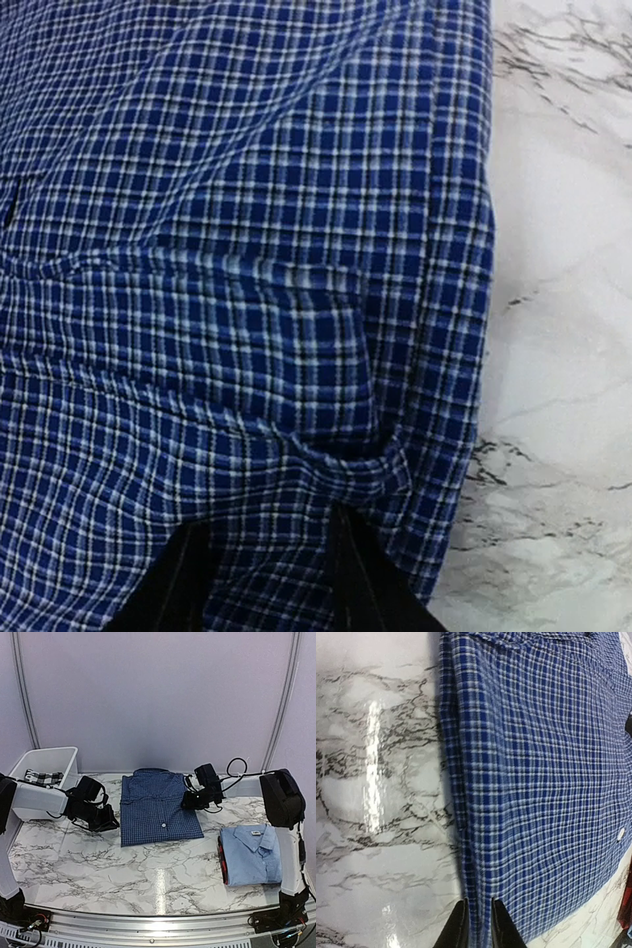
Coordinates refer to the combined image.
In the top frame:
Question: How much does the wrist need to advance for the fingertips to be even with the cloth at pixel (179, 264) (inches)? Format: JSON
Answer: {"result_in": 1.6}

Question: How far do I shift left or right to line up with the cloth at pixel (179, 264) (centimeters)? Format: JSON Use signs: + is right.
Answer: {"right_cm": -2.0}

